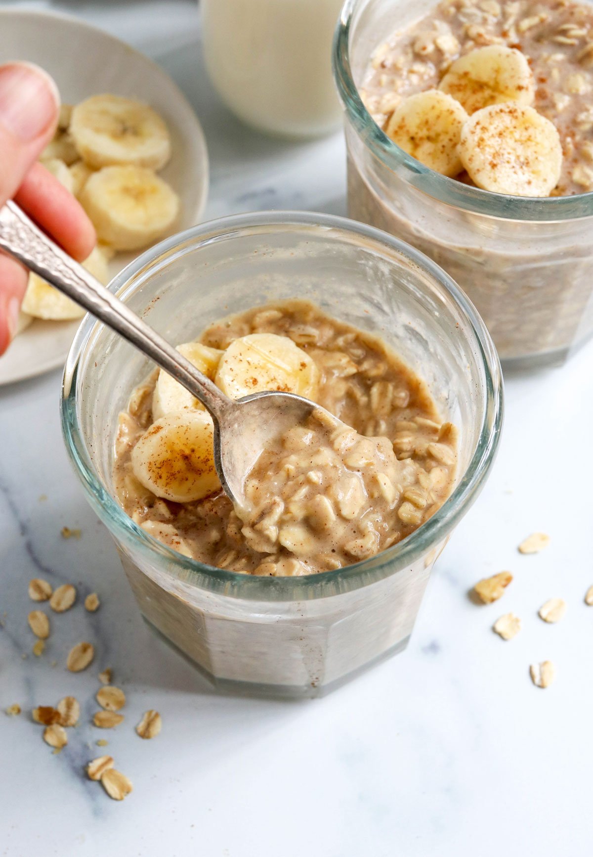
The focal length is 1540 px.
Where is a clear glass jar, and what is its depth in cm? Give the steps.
Position in the image: (357, 295)
Edge pixels: (267, 689), (302, 216)
Span in pixels = √((302 − 267)² + (689 − 216)²) = 474 px
Actual span ≈ 10.9 cm
Distance from the camera = focal length × actual span ÷ span in pixels = 1540 × 10.9 ÷ 474 = 35.4 cm
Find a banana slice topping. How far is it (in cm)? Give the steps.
Position in the image: (512, 151)
Edge pixels: (464, 128), (560, 173)
Span in pixels = √((560 − 464)² + (173 − 128)²) = 106 px
Actual span ≈ 2.6 cm
Distance from the camera = focal length × actual span ÷ span in pixels = 1540 × 2.6 ÷ 106 = 37.8 cm
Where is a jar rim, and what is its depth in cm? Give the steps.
Position in the image: (325, 577)
Edge pixels: (64, 423), (499, 427)
Span in pixels = √((499 − 64)² + (427 − 423)²) = 435 px
Actual span ≈ 9.0 cm
Distance from the camera = focal length × actual span ÷ span in pixels = 1540 × 9.0 ÷ 435 = 31.9 cm
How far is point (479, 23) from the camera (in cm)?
42.2
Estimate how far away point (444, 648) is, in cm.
38.1
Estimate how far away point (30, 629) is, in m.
0.379
